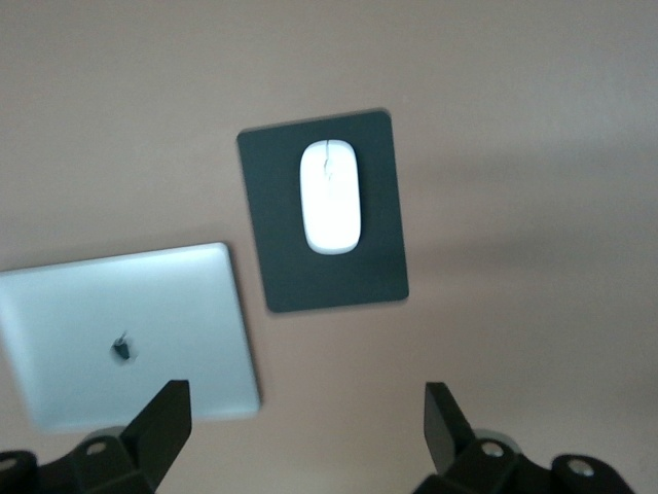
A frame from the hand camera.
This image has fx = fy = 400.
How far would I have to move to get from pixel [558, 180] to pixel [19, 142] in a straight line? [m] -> 0.584m
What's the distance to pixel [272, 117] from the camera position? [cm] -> 41.4cm
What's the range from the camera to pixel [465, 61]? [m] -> 0.390m
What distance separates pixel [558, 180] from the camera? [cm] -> 40.7cm
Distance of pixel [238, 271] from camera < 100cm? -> yes
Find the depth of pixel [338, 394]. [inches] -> 18.8in
